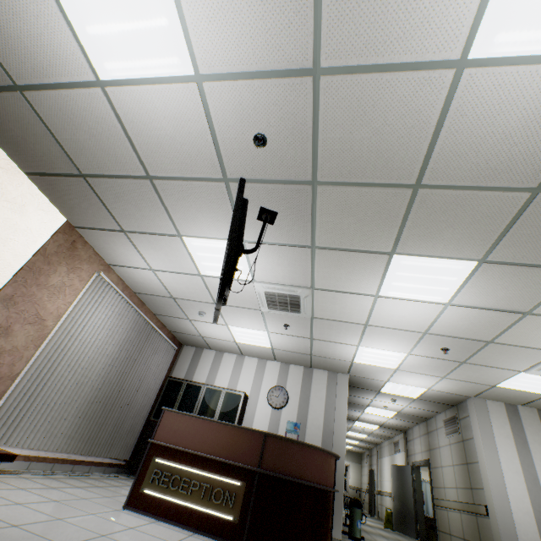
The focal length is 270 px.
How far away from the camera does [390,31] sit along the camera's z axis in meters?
1.83

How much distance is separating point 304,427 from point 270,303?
3.81 metres

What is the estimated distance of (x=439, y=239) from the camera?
122 inches

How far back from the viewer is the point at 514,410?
254 inches

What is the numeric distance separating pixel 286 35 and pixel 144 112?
1.53 meters

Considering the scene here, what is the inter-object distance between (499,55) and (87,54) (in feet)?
10.5

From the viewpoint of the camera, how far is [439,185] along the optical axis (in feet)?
8.58

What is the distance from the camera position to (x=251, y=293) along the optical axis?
16.4 ft

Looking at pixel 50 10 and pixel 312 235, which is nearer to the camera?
pixel 50 10

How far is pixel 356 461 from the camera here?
67.5 ft

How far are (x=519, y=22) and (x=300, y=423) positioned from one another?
746 centimetres

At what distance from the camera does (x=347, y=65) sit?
2.02 m

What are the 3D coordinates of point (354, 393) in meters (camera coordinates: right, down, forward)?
(2.68, 3.92, 8.62)

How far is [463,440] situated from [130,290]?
8986 millimetres

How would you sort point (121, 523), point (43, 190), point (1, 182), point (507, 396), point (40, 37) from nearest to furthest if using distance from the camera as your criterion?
point (40, 37) < point (121, 523) < point (1, 182) < point (43, 190) < point (507, 396)

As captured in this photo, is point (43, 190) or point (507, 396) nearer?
point (43, 190)

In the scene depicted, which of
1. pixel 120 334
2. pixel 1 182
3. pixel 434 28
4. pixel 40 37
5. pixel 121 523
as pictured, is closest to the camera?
pixel 434 28

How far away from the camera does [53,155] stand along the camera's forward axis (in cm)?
335

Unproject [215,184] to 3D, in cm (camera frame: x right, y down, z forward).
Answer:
(-65, -101, 318)

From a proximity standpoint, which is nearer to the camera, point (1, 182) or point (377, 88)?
point (377, 88)

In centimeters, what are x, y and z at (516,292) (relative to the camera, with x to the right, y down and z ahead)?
(321, 29, 352)

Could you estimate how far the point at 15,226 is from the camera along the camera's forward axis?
12.2ft

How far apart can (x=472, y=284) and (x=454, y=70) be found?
268 cm
